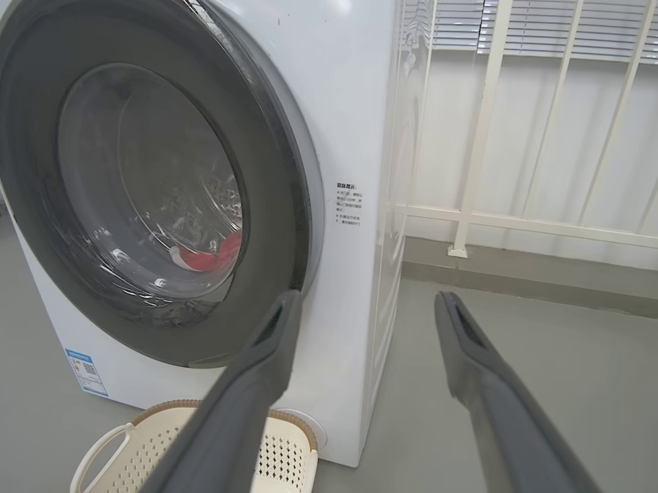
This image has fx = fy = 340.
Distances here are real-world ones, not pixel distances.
A straight line from point (x=530, y=101) to point (x=611, y=284) would be 736 millimetres long.
The camera is separated from point (x=107, y=198) by 580 millimetres.
From the camera's viewpoint, the farther of point (x=526, y=333) and point (x=624, y=128) is point (x=624, y=128).
Point (x=526, y=333) and point (x=254, y=216) are 955 millimetres apart.
The photo places point (x=530, y=101) at a depth of 1223 millimetres.
The depth of point (x=327, y=349) is 477 millimetres.
